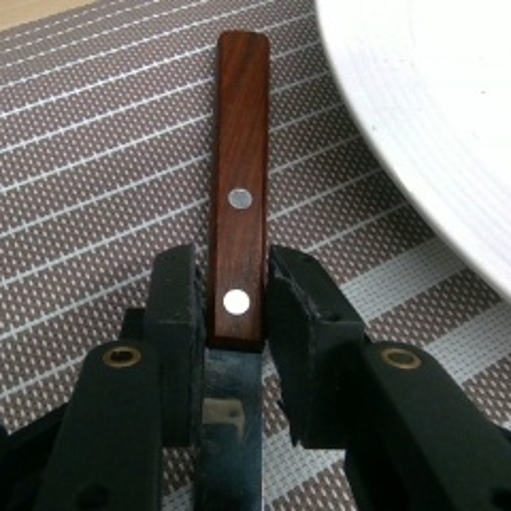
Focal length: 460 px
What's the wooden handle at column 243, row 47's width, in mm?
11 mm

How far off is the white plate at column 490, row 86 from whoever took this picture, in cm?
13.8 cm

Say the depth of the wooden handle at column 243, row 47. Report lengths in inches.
5.1 in

